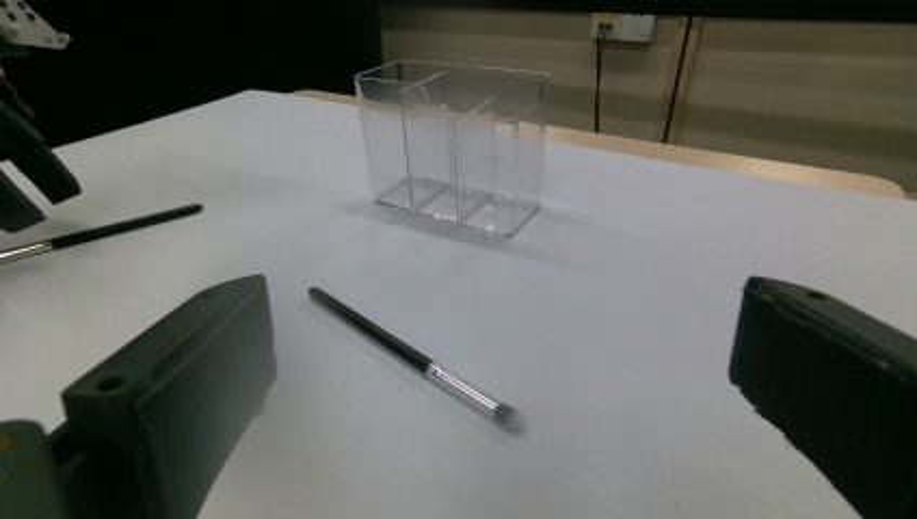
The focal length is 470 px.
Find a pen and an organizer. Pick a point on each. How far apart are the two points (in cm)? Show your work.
Pen: pixel (498, 411), depth ≈ 20.6 cm
Organizer: pixel (450, 115), depth ≈ 30.4 cm
Gap in the image plane ≈ 16.1 cm
Depth gap = 30.4 − 20.6 = 9.8 cm
Straight-line distance = √(gap in the image plane² + depth gap²) = √(16.1² + 9.8²) = 18.8 cm
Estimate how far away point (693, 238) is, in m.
0.321
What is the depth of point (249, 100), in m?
0.662
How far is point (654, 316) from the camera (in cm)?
25.9
